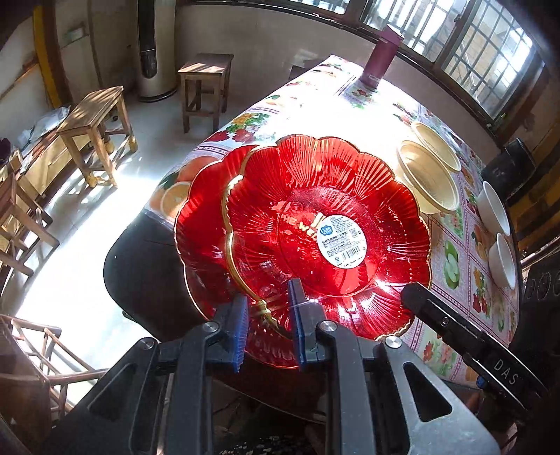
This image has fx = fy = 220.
true distance point 445,232 to point 195,320: 0.364 meters
depth at point 445,232: 0.262 meters
distance from camera to point 141,224: 0.174 meters
point 193,60 camera distance: 0.917 meters
